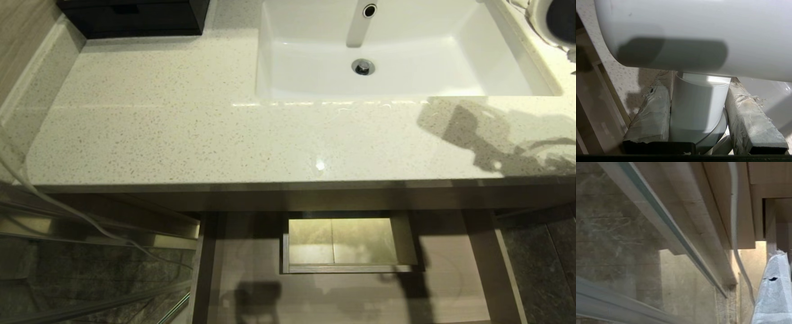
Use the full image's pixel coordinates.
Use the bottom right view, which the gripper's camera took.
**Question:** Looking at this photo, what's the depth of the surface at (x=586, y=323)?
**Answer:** Estimated at 92.8 cm.

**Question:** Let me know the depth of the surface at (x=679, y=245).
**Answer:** Around 43.2 cm.

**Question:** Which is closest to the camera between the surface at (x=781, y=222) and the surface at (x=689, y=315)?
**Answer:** That would be the surface at (x=689, y=315).

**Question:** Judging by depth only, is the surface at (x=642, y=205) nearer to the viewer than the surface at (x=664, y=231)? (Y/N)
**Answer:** Y

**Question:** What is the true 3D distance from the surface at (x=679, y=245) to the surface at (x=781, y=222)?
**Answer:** Straight line: 31.1 cm.

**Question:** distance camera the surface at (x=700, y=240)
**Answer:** 51.6 cm.

